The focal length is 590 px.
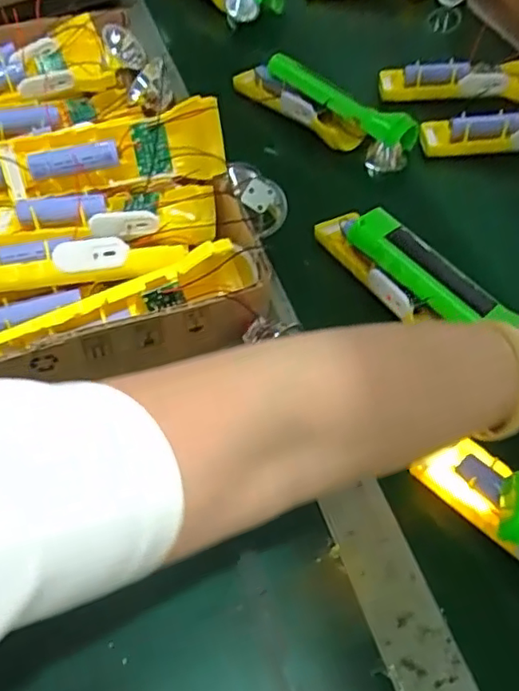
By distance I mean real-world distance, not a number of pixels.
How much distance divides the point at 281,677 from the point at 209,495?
0.140m

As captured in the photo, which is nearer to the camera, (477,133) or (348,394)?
(348,394)

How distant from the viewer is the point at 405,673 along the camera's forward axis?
287mm

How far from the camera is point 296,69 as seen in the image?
0.643m

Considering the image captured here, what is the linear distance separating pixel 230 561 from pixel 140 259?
0.202 metres

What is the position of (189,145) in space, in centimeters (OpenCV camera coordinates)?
(-5.3, -14.2, 46.4)

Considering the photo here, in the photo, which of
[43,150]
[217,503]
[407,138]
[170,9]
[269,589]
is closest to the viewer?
[217,503]

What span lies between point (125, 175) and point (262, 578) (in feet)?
1.003

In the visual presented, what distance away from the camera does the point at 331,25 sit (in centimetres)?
88.5

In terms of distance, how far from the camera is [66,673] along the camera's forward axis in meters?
0.277

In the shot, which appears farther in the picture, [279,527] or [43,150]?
[43,150]

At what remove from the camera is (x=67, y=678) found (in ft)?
0.903

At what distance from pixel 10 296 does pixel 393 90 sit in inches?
18.54

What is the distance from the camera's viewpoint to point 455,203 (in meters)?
0.650

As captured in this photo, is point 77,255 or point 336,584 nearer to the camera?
point 336,584

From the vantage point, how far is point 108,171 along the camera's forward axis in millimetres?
452

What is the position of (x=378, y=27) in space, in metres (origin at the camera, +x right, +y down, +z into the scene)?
(0.157, -0.417, 0.892)

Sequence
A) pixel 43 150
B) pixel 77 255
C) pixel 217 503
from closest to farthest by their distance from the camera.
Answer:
pixel 217 503, pixel 77 255, pixel 43 150

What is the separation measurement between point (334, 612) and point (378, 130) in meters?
0.459

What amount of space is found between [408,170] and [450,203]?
6.2 cm

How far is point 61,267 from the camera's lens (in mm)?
400

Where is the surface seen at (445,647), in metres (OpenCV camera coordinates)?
(0.100, 0.162, 0.297)

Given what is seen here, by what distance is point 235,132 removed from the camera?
2.368ft
